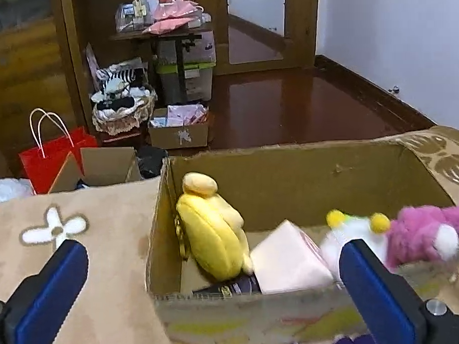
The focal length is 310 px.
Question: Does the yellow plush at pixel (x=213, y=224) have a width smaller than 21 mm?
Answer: Nope.

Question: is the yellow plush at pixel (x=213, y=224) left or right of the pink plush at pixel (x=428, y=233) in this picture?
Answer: Left.

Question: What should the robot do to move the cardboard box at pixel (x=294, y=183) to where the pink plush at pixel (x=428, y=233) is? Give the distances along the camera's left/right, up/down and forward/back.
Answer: 61 mm right, 23 mm down, 137 mm back.

